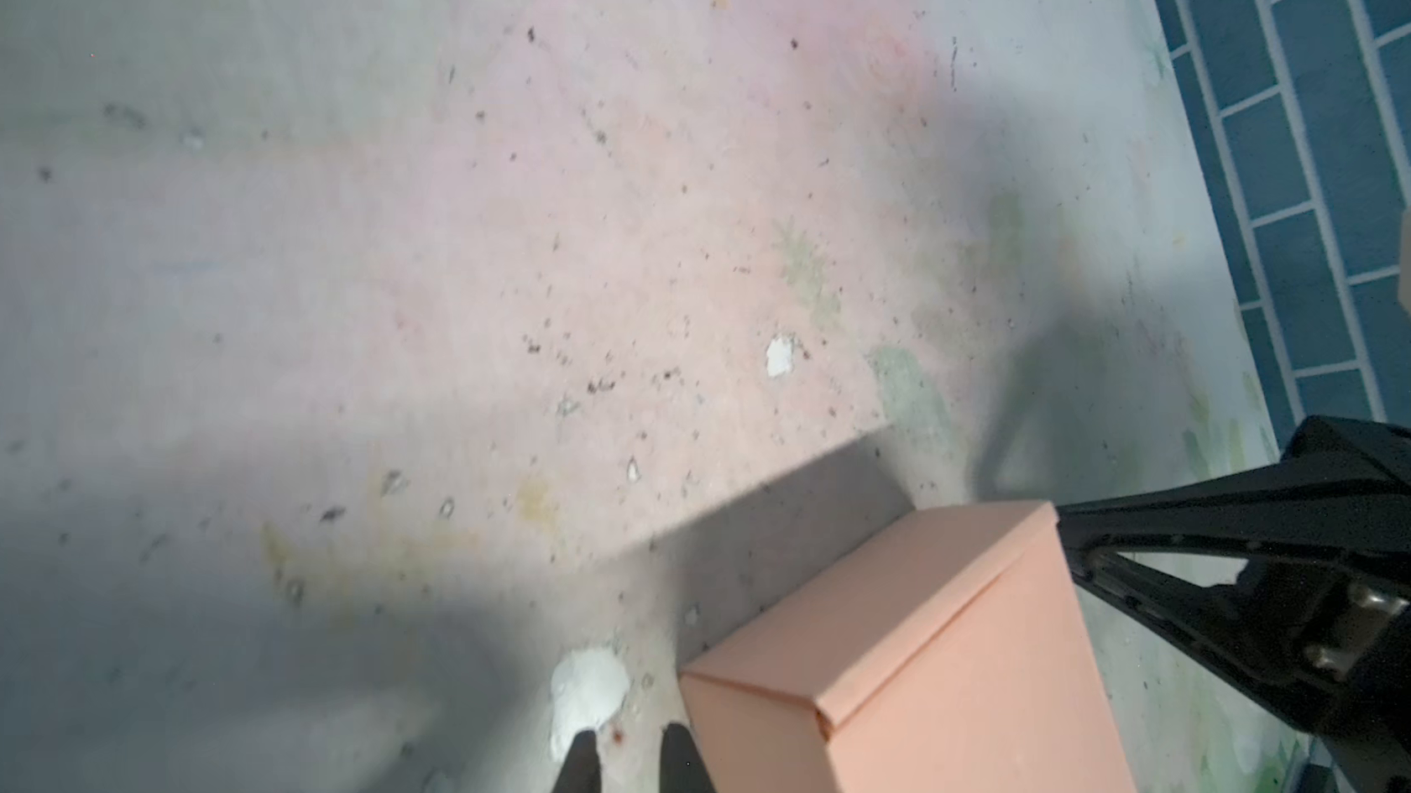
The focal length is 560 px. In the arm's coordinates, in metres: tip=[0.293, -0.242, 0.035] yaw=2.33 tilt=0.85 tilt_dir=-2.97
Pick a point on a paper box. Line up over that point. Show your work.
Paper box: at (959, 712)
Going straight down, the gripper lands at: (553, 717)
Offset right in the image ≈ 0.071 m
Offset up in the image ≈ 0.001 m
Image right, in the arm's axes = (cos(yaw), sin(yaw)) = (cos(2.33), sin(2.33)) = (-0.688, 0.725)
Image up, in the arm's axes = (-sin(yaw), cos(yaw)) = (-0.725, -0.688)
Move = offset right · image right + offset up · image up = 0.071 · (-0.688, 0.725) + 0.001 · (-0.725, -0.688) = (-0.050, 0.051) m
Target = tip + move = (0.293, -0.242) + (-0.050, 0.051) = (0.243, -0.191) m
Distance to move = √((-0.050)² + 0.051²) = 0.071 m
Lined up before moving (within 0.02 m)? 0.071 ≥ 0.02, so no
